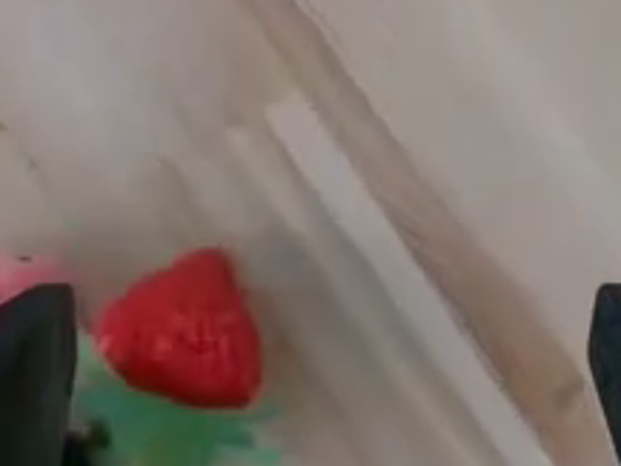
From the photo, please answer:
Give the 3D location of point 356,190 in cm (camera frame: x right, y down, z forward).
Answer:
(0.9, -0.9, 19.1)

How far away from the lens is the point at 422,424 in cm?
18.8

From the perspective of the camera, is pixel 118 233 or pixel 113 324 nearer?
pixel 113 324

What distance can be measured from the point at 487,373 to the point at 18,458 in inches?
4.74

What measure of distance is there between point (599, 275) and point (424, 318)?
3.7 cm

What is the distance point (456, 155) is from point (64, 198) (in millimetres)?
81

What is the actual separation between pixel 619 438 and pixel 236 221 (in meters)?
0.100

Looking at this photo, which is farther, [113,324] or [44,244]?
[44,244]

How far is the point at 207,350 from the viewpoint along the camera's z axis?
15.8cm

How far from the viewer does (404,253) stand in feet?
0.625

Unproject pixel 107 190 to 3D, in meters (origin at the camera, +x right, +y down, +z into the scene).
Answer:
(-0.041, -0.009, 0.187)

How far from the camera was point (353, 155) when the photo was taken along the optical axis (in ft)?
0.628

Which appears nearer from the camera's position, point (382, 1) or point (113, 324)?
point (113, 324)

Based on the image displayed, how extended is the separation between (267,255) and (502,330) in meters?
0.050

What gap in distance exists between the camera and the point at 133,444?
16.2 centimetres

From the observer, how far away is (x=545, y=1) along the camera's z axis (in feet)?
0.649

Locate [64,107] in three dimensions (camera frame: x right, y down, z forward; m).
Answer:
(-0.051, -0.026, 0.187)

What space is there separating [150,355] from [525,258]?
0.081 metres

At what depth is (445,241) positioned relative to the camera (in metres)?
0.191

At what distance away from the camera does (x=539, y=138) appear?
195 mm

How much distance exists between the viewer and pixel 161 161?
188mm
